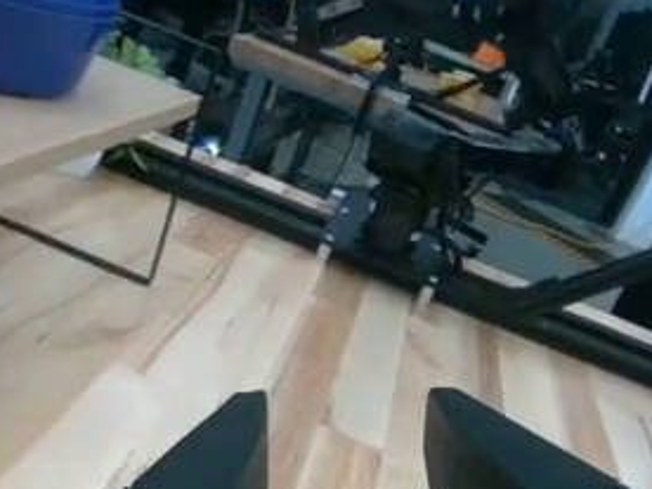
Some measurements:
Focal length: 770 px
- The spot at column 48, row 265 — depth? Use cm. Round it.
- Roughly 56 centimetres.
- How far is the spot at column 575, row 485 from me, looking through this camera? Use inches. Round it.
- It's roughly 3 inches from the lens.
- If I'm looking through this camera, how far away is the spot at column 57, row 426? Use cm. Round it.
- The depth is 40 centimetres.
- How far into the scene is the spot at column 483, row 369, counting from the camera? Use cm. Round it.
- I'd say 67 centimetres.
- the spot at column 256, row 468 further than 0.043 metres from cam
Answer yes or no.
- yes
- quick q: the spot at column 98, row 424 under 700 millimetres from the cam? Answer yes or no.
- yes
